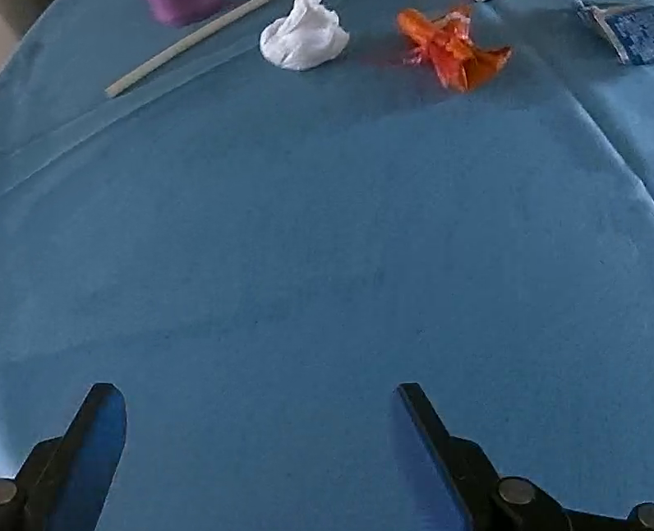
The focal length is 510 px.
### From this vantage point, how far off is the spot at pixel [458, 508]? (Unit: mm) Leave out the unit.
76

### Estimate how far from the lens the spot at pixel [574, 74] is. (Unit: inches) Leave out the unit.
11.0

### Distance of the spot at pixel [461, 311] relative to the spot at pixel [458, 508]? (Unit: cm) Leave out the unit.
14.9

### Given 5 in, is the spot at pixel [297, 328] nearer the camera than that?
No

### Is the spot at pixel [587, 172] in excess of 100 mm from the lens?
Yes

